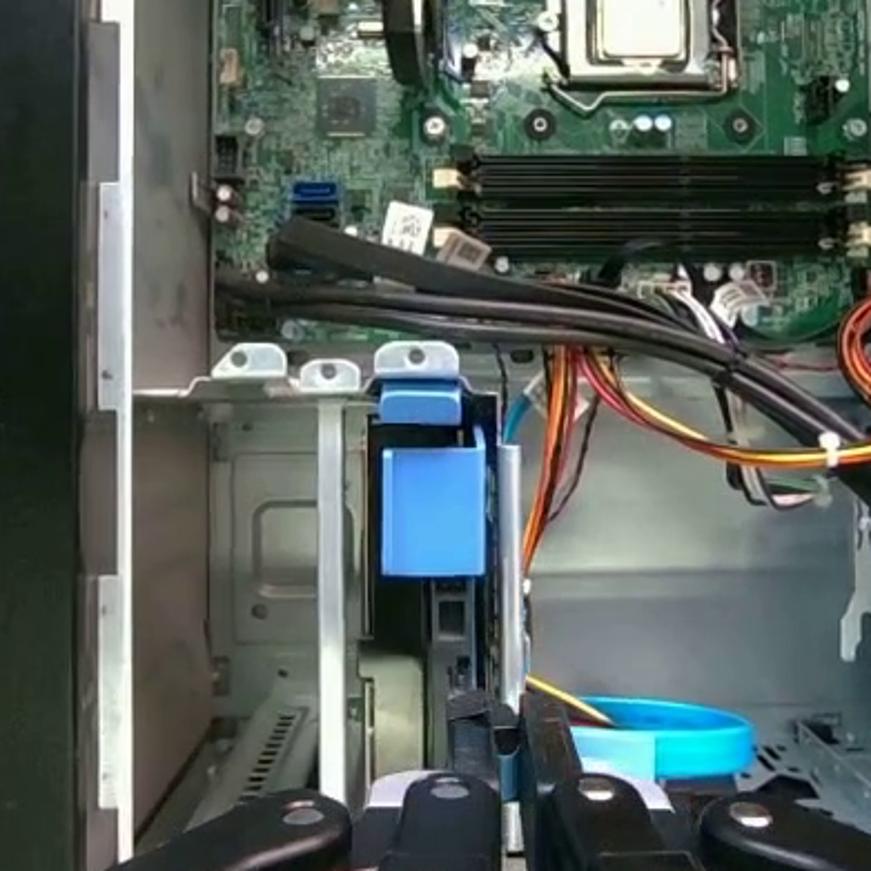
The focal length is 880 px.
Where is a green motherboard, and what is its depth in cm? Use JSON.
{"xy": [308, 101], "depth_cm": 32.4}
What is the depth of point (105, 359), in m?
0.17
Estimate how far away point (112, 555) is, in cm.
16.9
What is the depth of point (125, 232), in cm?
17.1
